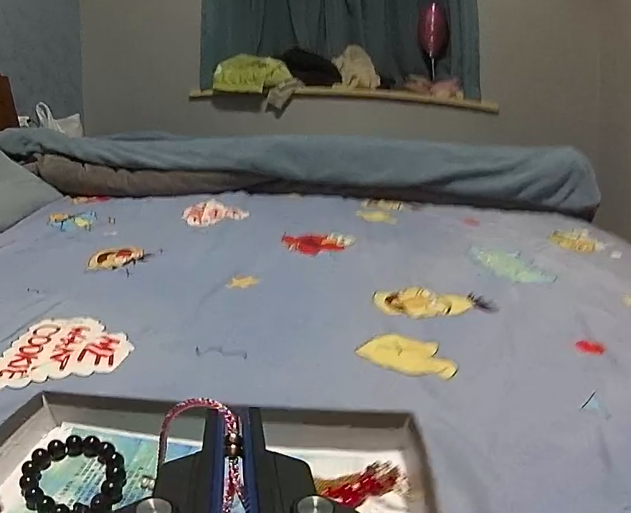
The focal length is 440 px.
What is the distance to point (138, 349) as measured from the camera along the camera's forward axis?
419mm

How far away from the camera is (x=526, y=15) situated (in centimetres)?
193.7

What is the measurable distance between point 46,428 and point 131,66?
92.60 inches

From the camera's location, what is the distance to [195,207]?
969 millimetres

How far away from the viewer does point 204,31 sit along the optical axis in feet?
6.815

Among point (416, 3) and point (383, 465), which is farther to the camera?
point (416, 3)

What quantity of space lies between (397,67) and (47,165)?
2238mm

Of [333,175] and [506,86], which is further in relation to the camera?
[506,86]

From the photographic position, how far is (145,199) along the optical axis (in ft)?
3.498

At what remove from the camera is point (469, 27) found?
6.645ft

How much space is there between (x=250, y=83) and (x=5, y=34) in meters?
1.229

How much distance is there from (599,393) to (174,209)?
2.923 feet

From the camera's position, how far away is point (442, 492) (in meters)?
0.251

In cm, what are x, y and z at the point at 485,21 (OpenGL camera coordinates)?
(94.9, 125.4, -198.8)

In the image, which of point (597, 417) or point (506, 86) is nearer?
point (597, 417)

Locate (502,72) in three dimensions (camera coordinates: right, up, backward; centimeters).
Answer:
(102.6, 98.7, -206.5)

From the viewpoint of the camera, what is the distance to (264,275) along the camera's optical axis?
62.9 centimetres
